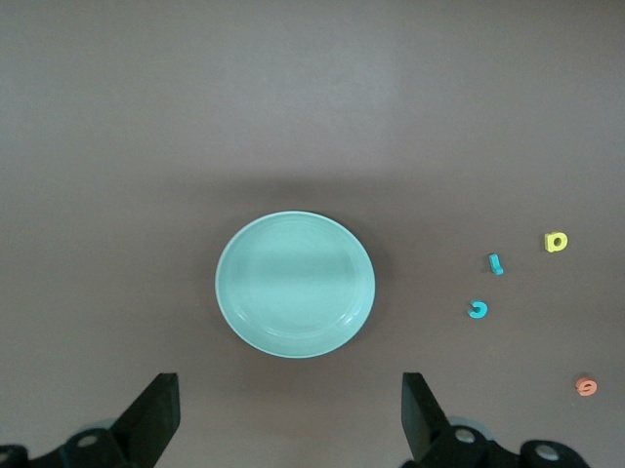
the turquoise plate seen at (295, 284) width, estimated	19.6 cm.
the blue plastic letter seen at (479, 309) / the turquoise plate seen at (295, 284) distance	24.8 cm.
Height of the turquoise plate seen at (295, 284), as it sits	2.2 cm.
